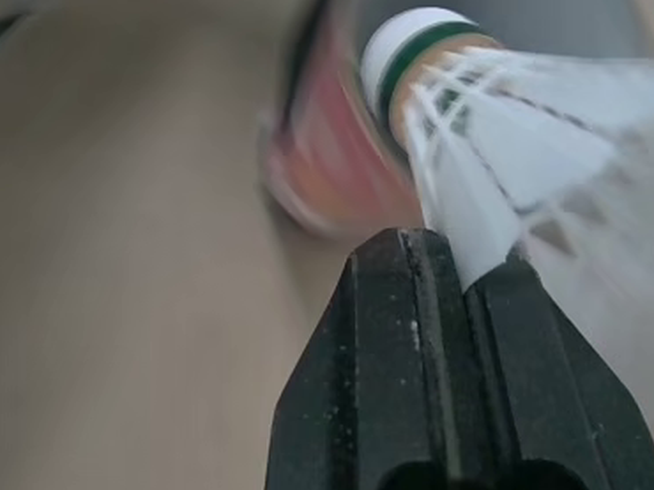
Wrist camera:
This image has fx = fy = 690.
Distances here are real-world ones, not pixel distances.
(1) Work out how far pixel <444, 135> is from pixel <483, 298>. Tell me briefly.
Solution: Roughly 3.5 cm in a straight line.
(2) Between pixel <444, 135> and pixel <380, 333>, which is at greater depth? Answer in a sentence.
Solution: Pixel <444, 135> is further.
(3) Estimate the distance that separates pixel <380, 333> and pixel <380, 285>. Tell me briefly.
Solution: Straight line: 0.7 cm.
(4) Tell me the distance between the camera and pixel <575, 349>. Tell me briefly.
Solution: Maybe 6.8 cm.
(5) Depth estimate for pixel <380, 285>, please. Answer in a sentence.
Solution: That's 7.3 cm.
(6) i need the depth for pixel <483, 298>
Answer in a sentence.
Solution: It's about 7.1 cm away.
